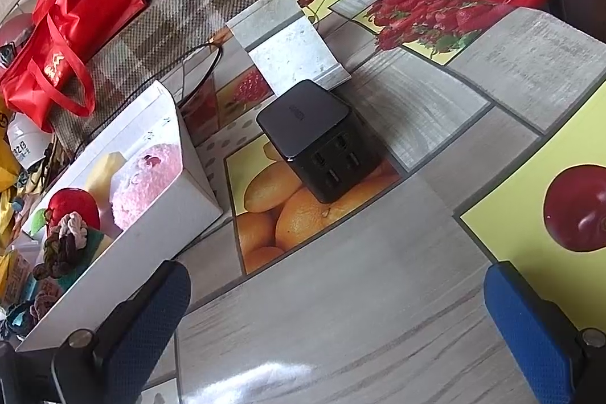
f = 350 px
[INFO] the black charger cube grasp width: 38 mm
[INFO] real distance the box at (159, 208) to the black charger cube at (319, 140): 107 mm
[INFO] the black charger cube vs the metal stand closest: the black charger cube
